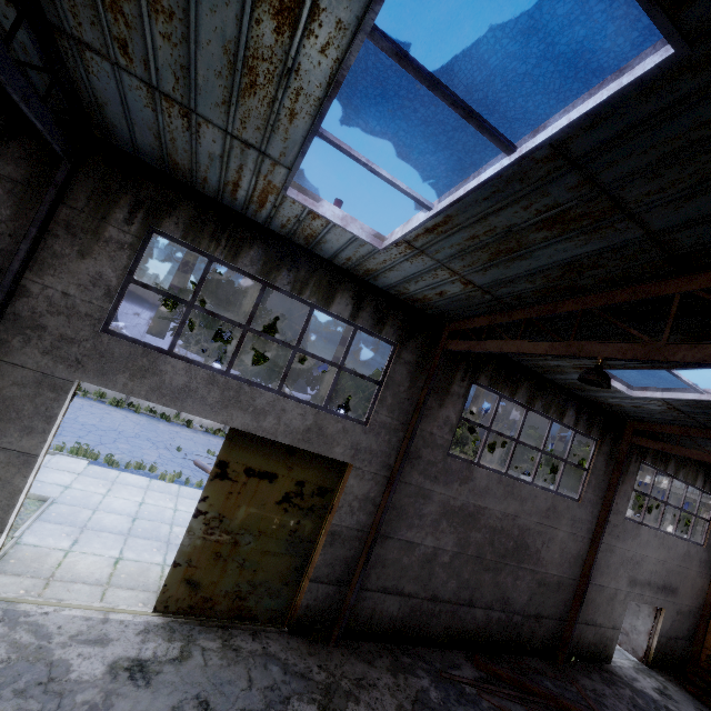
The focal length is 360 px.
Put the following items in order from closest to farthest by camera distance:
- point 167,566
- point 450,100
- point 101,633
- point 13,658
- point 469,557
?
point 450,100, point 13,658, point 101,633, point 167,566, point 469,557

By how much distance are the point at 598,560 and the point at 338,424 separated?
10.5 metres

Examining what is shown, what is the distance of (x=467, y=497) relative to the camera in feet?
31.1

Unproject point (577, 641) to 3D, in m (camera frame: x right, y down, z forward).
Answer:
(7.15, 9.24, 11.48)

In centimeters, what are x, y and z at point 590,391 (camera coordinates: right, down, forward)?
(682, 105, 1031)

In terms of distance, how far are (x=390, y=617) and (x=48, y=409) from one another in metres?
8.66

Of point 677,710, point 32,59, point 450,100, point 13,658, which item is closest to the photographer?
point 450,100

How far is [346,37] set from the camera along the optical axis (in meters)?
3.19

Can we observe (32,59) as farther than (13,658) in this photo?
No

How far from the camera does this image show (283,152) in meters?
4.92

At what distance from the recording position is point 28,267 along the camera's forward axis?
5.81m

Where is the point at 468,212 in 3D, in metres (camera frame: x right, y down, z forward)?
(1.54, -1.94, 4.84)

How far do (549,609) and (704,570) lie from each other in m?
8.73

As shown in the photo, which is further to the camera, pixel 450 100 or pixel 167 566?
pixel 167 566

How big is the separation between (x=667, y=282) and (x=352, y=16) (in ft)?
16.2

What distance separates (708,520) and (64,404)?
21.6 m

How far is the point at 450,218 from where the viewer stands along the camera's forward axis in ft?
16.6

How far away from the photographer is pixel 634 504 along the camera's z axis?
5788 cm

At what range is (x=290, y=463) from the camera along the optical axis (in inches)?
309

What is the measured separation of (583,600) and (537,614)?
1.72 meters

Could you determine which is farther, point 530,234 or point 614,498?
point 614,498

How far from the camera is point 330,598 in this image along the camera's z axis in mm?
8133

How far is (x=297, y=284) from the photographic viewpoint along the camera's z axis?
7488 mm
